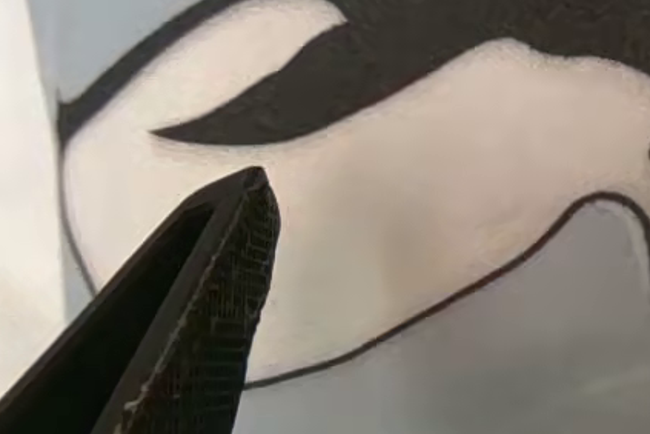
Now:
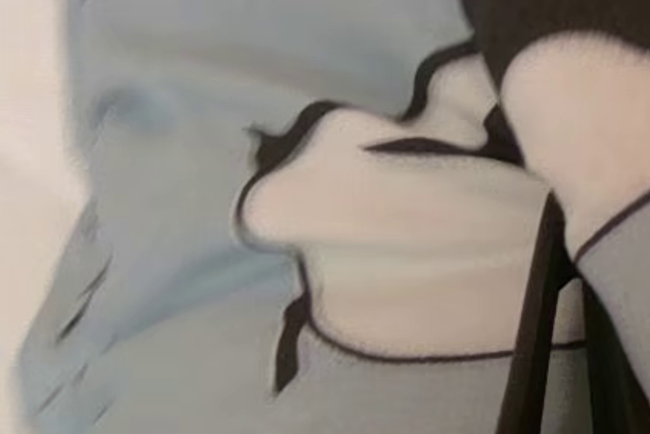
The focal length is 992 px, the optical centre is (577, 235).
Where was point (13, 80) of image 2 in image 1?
out of view
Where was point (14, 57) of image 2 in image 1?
out of view
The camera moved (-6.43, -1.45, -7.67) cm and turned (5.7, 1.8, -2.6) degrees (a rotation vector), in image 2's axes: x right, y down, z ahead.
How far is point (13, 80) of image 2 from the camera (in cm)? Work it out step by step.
Match in image 1: out of view, so can't triangulate
Depth: about 44.1 cm
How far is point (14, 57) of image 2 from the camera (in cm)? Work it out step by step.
Match in image 1: out of view, so can't triangulate
Depth: about 44.6 cm
